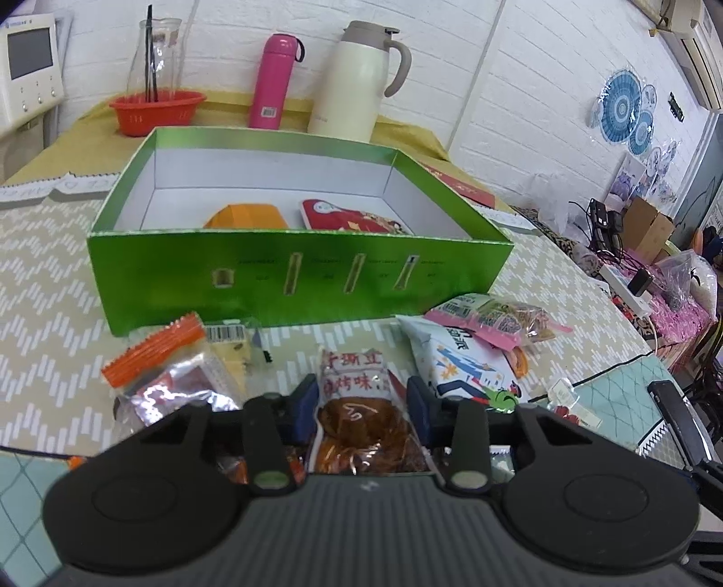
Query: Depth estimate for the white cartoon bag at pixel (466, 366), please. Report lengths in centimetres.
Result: about 18.5 centimetres
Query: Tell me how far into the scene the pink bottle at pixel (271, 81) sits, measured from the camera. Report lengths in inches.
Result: about 19.7 inches
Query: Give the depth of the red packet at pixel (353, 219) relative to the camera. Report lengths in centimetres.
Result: about 29.0 centimetres
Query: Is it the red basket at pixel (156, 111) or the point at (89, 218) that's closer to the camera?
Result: the point at (89, 218)
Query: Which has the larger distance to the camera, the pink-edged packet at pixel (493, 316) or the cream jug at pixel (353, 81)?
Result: the cream jug
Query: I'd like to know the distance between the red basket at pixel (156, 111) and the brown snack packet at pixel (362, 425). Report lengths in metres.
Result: about 0.537 metres
